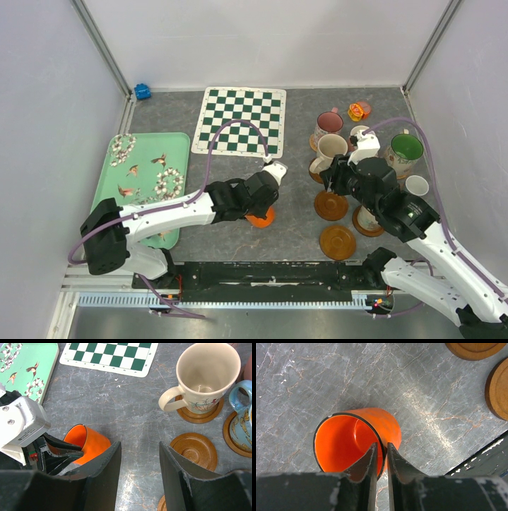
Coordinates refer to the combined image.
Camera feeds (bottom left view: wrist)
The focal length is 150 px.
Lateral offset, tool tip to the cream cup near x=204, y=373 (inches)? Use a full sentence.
Laterally, the cream cup near x=204, y=373 lies away from the gripper tips by 5.1 in to the right.
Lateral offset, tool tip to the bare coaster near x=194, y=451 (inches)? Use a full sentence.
Laterally, the bare coaster near x=194, y=451 lies away from the gripper tips by 4.7 in to the right.
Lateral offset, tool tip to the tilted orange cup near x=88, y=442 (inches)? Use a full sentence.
Laterally, the tilted orange cup near x=88, y=442 lies away from the gripper tips by 4.3 in to the left.
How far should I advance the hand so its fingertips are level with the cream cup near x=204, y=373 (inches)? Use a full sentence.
The gripper's remaining advance to be level with the cream cup near x=204, y=373 is 7.9 in.
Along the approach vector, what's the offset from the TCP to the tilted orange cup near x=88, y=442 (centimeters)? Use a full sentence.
The approach-axis offset between the TCP and the tilted orange cup near x=88, y=442 is 9.2 cm.
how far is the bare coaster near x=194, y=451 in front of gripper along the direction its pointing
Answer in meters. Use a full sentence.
In the gripper's forward direction, the gap from the tips to the bare coaster near x=194, y=451 measures 0.093 m.
